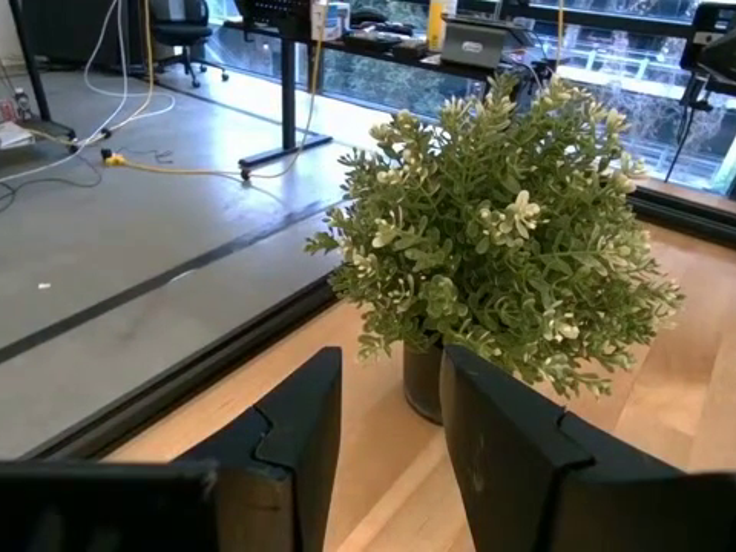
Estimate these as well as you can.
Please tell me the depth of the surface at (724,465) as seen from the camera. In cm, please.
Close to 33.9cm.

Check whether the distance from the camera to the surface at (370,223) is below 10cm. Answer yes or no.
No.

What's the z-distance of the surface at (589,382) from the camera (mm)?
Estimated at 249mm.

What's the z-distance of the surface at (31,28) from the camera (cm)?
Its depth is about 341.6cm.

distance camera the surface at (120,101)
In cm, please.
Around 350.5cm.

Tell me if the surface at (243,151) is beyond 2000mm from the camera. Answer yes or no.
Yes.

